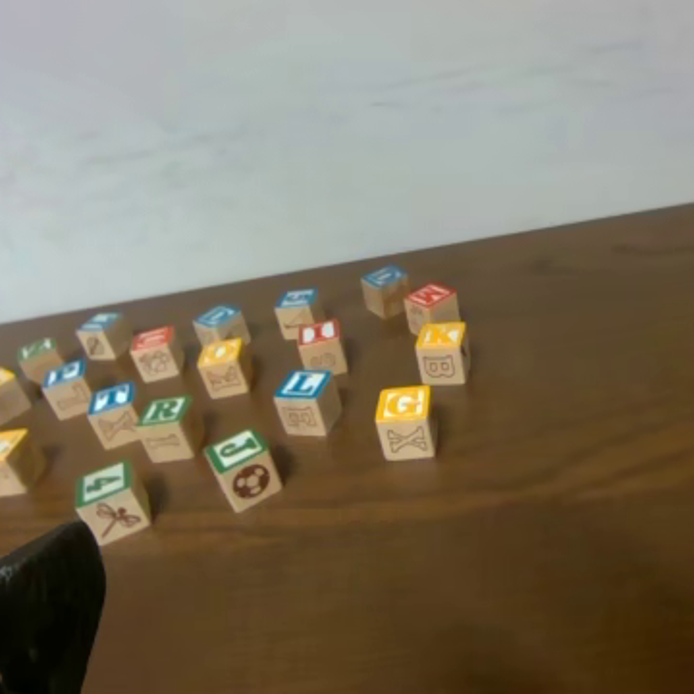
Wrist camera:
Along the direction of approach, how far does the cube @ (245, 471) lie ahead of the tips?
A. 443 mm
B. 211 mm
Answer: B.
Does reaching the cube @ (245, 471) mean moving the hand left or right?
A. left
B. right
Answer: A.
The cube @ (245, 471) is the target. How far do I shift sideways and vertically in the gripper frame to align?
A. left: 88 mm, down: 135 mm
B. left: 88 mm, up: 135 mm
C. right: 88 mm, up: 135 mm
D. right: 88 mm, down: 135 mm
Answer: A.
